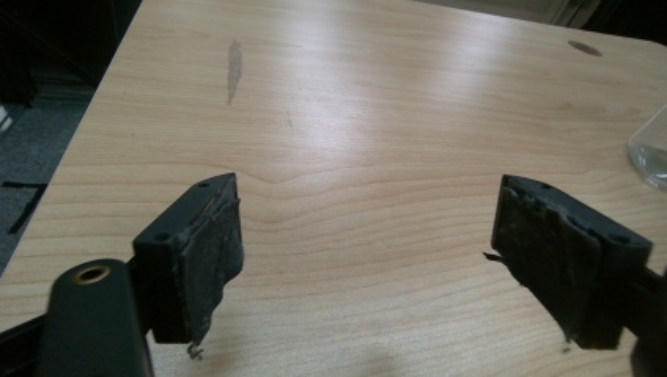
what depth is the table seen at x=354, y=142 at
Measure in centimeters.
20.5 centimetres
Which one's nearer, the point at x=609, y=192 or the point at x=453, y=41?
The point at x=609, y=192
20 centimetres — is the point at x=455, y=330 closer than that to the camera? True or false?
True
Determine the distance from the point at x=453, y=41 to the table seen at x=354, y=142. Measure in centimeters.
24.7 centimetres
Distance, the point at x=455, y=330 to the point at x=211, y=32 (centimeters)?
26.5 centimetres
Hey, which is nearer the camera, the point at x=211, y=32 or the point at x=228, y=73?
The point at x=228, y=73
